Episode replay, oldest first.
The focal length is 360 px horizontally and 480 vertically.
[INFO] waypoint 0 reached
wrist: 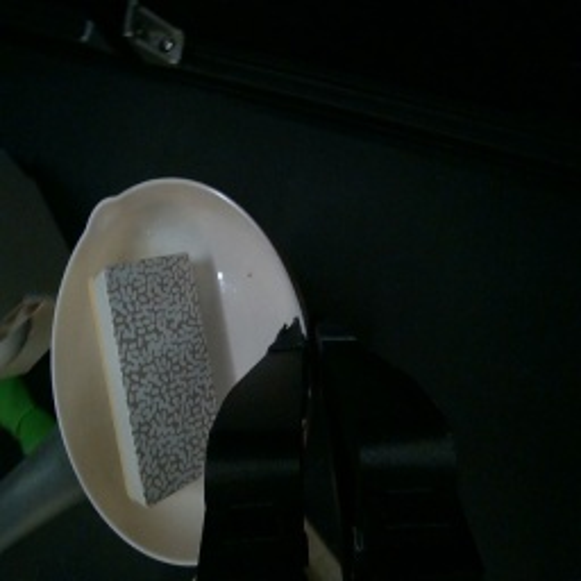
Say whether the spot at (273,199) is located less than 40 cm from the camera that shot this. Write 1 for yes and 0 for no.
1

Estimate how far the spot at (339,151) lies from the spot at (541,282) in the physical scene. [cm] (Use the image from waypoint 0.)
15.1

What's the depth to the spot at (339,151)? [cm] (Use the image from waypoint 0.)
25.7

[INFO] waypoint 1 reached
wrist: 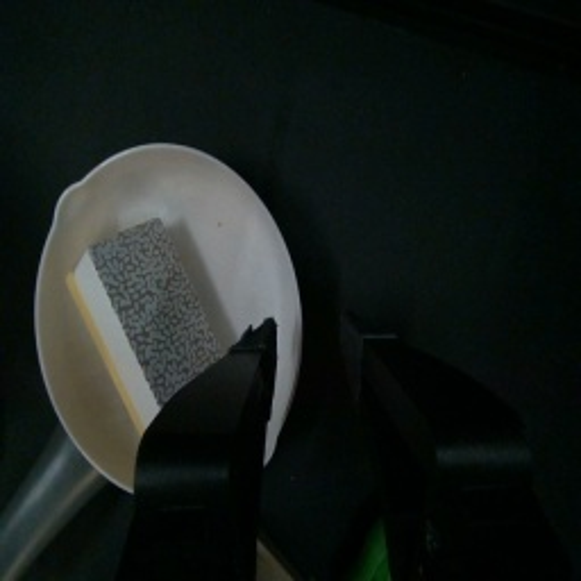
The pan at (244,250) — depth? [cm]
16.8

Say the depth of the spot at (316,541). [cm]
18.1

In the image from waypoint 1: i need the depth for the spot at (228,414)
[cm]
8.3

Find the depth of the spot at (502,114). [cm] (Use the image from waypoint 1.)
16.8

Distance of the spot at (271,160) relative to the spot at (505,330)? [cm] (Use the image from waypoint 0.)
18.5

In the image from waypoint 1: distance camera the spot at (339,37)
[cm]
17.0

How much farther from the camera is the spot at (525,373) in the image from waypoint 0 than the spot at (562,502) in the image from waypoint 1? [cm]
5.8

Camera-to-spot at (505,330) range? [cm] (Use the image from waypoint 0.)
23.6

